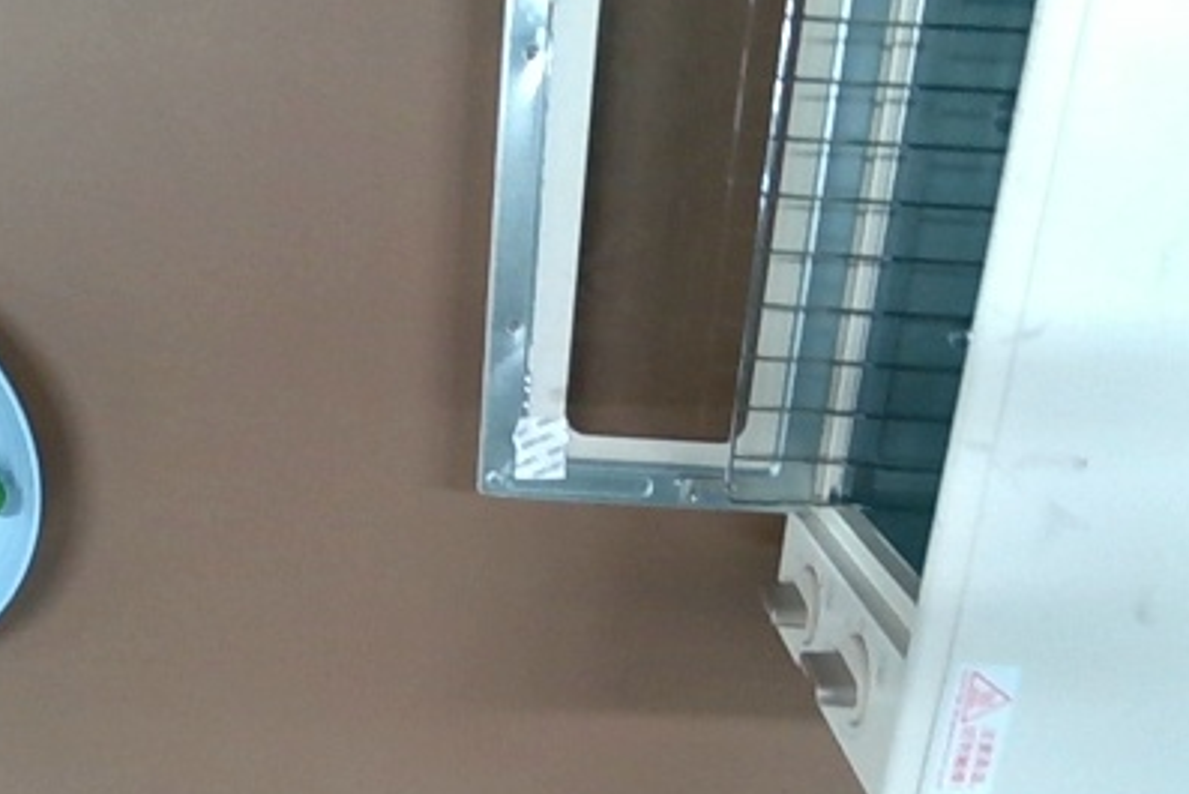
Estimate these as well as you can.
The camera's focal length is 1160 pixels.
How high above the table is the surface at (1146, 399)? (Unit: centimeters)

20.9

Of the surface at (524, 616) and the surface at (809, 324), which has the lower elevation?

surface at (524, 616)

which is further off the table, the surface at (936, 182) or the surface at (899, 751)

surface at (899, 751)

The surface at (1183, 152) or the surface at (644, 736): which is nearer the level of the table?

surface at (644, 736)

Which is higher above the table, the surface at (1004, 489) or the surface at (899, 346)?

surface at (1004, 489)

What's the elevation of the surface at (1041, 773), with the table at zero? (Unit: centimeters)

20.7

